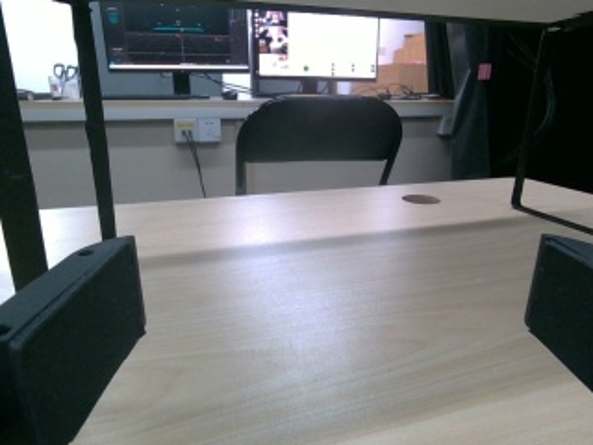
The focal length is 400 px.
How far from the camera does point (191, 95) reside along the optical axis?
1.757m

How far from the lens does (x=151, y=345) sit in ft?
0.771

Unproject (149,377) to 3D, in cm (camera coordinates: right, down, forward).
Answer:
(-7.7, 8.1, 20.9)

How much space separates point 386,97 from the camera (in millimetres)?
1880

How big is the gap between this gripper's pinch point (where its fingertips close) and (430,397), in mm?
127

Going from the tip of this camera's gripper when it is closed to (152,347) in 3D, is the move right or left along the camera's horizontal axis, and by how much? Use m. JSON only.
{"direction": "left", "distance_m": 0.094}

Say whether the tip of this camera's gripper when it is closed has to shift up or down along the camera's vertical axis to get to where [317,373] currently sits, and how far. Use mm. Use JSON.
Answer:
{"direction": "down", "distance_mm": 74}

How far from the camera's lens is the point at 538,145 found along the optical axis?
4.830 feet

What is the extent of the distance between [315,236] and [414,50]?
4.510 metres

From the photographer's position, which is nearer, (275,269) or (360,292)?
(360,292)

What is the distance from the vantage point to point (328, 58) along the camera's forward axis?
1874 mm

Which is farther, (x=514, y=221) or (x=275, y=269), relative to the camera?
(x=514, y=221)

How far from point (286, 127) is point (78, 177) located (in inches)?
34.09

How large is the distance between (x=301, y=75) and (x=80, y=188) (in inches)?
41.96

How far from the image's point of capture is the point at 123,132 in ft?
4.694

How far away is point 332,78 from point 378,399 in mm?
1882

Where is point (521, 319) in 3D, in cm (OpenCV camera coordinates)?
(14.8, 6.4, 26.3)

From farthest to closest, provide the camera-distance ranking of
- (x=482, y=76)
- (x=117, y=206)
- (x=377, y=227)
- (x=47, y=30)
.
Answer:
1. (x=47, y=30)
2. (x=482, y=76)
3. (x=117, y=206)
4. (x=377, y=227)

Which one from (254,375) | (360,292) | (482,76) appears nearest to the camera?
(254,375)

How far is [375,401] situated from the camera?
194mm

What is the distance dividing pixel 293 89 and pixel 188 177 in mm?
789

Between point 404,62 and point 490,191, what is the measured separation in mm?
4124

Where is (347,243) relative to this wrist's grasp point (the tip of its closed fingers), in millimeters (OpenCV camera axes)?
(40, 14, 283)

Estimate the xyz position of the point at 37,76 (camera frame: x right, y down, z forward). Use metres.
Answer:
(-2.216, -1.247, 3.394)

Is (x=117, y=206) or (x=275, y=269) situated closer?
(x=275, y=269)

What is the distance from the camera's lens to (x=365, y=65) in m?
1.928

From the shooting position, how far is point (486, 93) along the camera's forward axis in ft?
4.714
